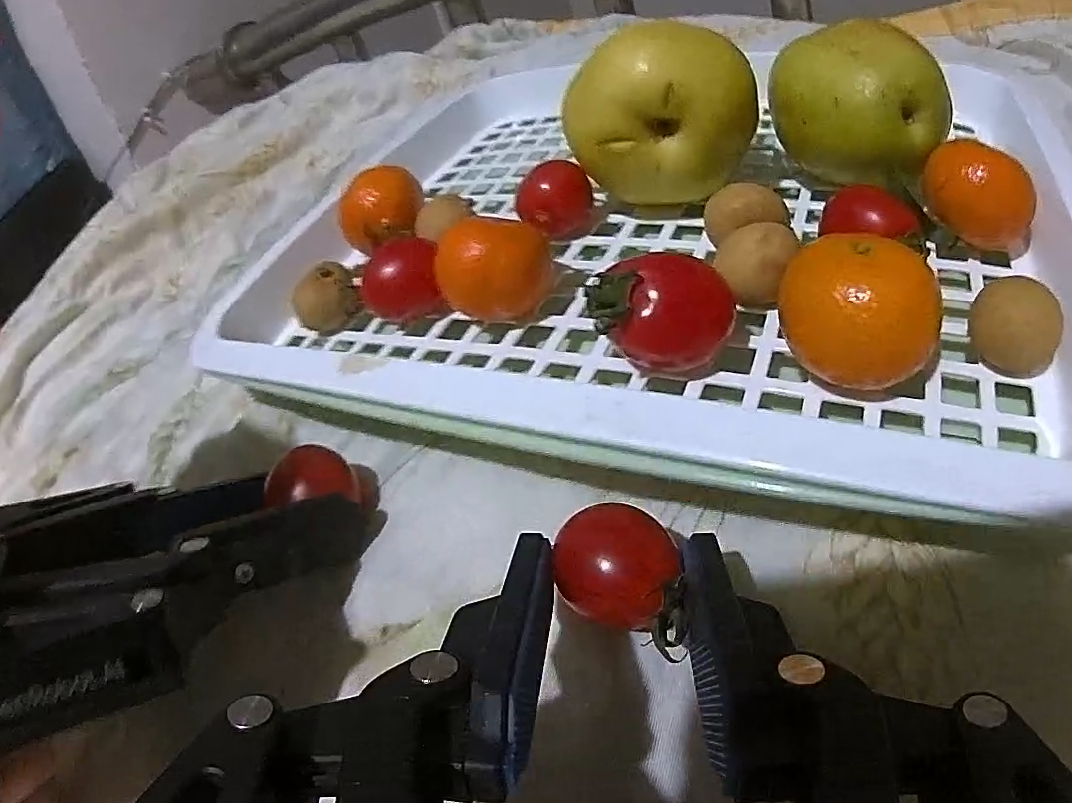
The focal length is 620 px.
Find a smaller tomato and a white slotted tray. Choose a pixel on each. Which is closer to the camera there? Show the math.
Smaller tomato: pixel (555, 199), depth ≈ 21.3 cm
White slotted tray: pixel (517, 397), depth ≈ 13.4 cm
Depths: 13.4 < 21.3
Answer: white slotted tray
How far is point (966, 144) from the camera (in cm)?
15.8
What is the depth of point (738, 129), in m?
0.189
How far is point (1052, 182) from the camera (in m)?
0.157
